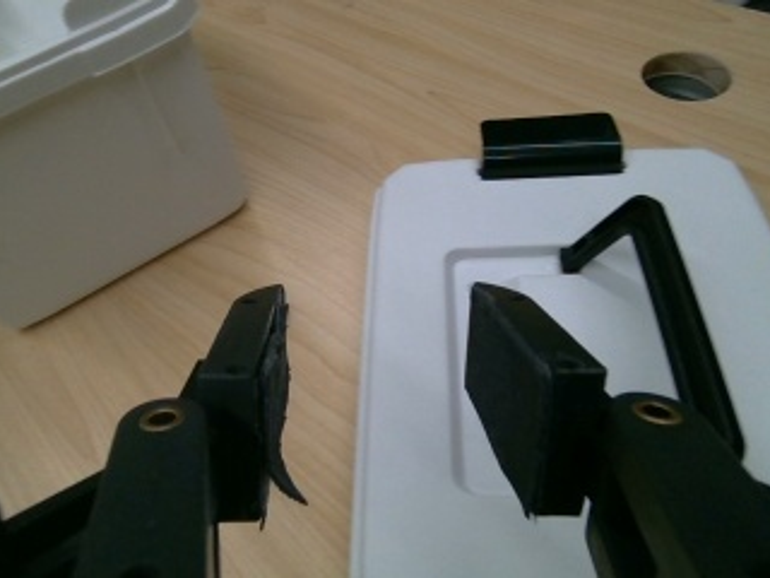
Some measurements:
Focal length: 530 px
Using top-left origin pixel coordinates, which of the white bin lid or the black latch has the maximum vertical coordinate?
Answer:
The white bin lid
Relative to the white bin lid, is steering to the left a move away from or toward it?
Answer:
Away from
